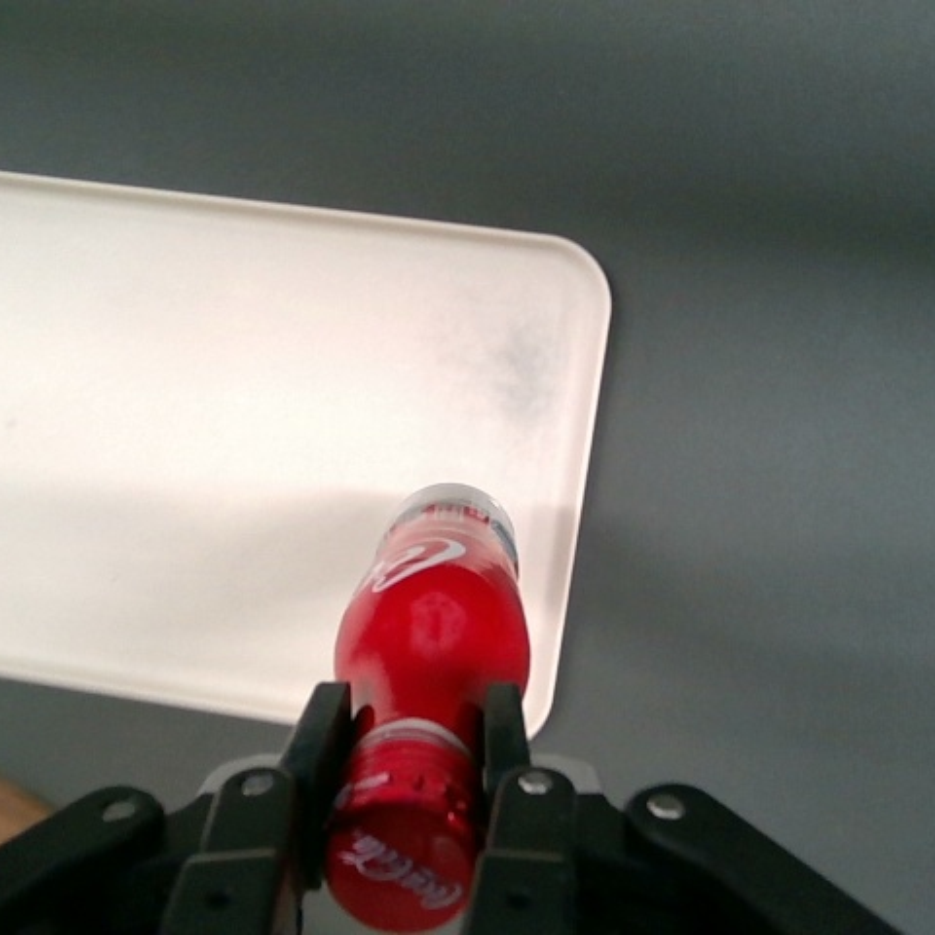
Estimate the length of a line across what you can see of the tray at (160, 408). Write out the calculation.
Actual span ≈ 27.1 cm
Edge pixels: (193, 705), (251, 202)
Apparent span = √((251 − 193)² + (705 − 202)²) = 506 px
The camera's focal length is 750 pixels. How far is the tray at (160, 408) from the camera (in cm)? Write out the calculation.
Depth = focal length × actual span / apparent span = 750 × 27.1 / 506 = 40.2 cm
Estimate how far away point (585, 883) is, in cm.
9.2
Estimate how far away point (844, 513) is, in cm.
38.1
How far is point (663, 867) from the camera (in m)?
0.095
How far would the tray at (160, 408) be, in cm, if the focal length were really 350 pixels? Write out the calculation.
Depth = focal length × actual span / apparent span = 350 × 27.1 / 506 = 18.7 cm
